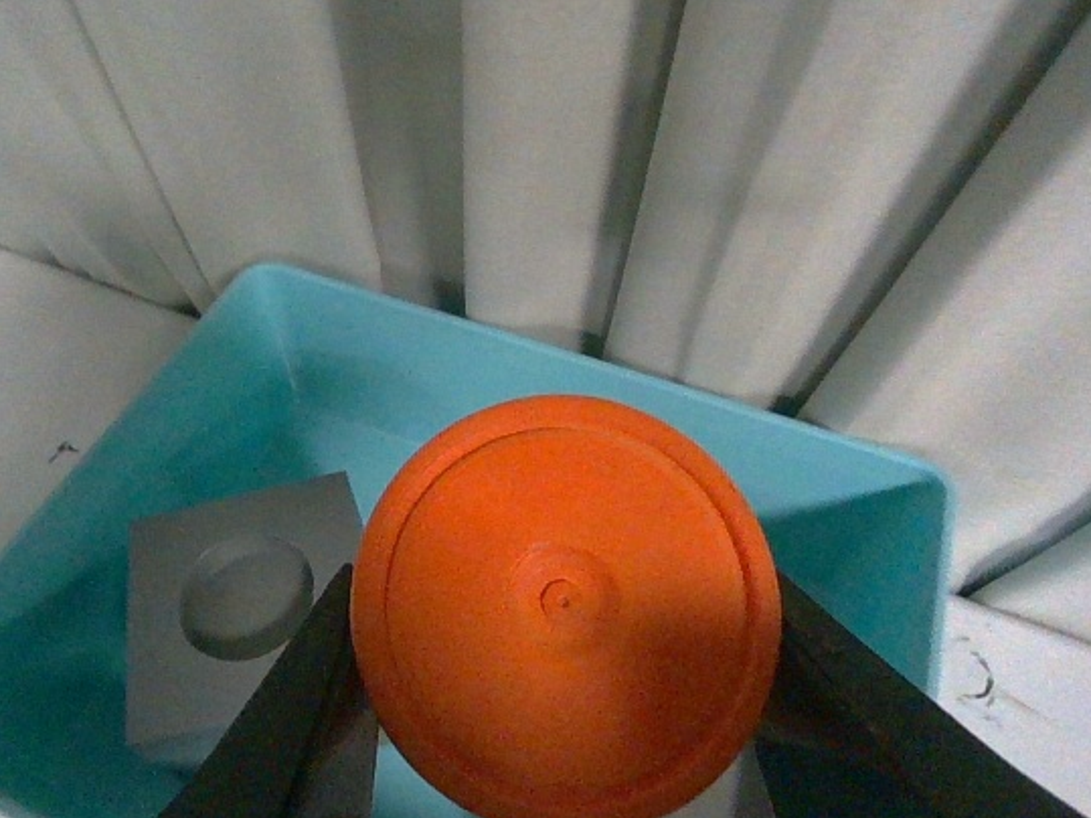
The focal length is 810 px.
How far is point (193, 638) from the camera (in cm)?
29.8
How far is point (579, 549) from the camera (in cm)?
8.5
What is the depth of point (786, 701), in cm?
7.8
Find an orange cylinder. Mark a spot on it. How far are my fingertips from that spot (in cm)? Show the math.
Where the fingertips would meet: pixel (516, 577), depth: about 10.0 cm
Orange cylinder: pixel (563, 669), depth: about 8.2 cm
Forward = object depth - fingertip depth = 8.2 - 10.0 = -1.8 cm
Right of the fingertips: about 0.3 cm
Down from the fingertips: about 0.5 cm
Distance = sqrt(forward^2 + right^2 + down^2) = sqrt((-1.8)^2 + 0.3^2 + 0.5^2) = 1.9 cm
